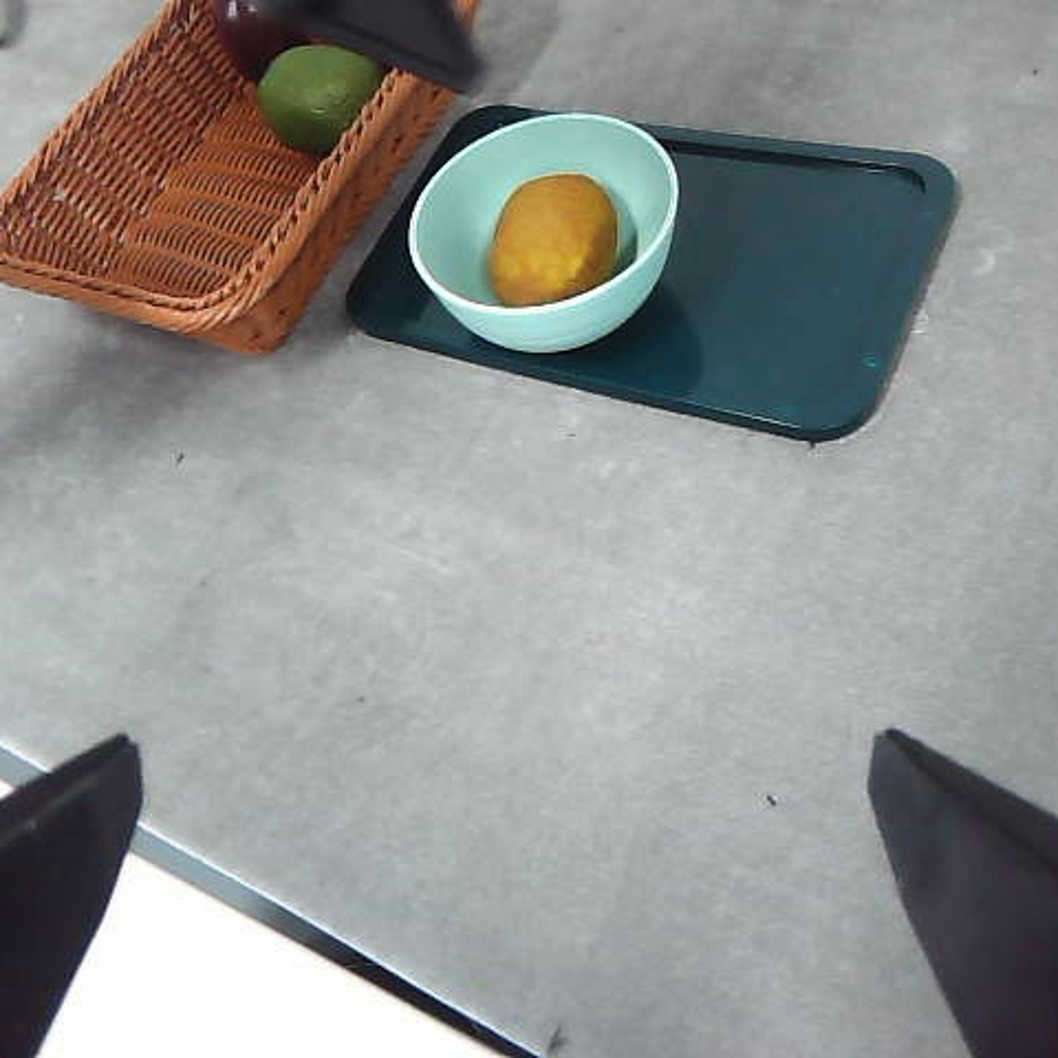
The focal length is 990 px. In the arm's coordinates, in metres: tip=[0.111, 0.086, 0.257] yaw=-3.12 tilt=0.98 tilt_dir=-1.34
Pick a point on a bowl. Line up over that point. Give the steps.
Bowl: pixel (455, 223)
Where the gripper would land: (726, 1021)
Error right in the image: about -0.082 m
Error up in the image: about 0.336 m
Image right, in the arm's axes = (cos(yaw), sin(yaw)) = (cos(-3.12), sin(-3.12)) = (-1.000, -0.022)
Image up, in the arm's axes = (-sin(yaw), cos(yaw)) = (0.022, -1.000)
Move = error right * image right + error up * image up = -0.082 * (-1.000, -0.022) + 0.336 * (0.022, -1.000) = (0.089, -0.334) m
Goal = tip + move = (0.111, 0.086) + (0.089, -0.334) = (0.200, -0.248) m
Length of the move = sqrt(0.089^2 + (-0.334)^2) = 0.346 m
Lined up before the move (within 0.02 m)? 0.346 >= 0.02, so no
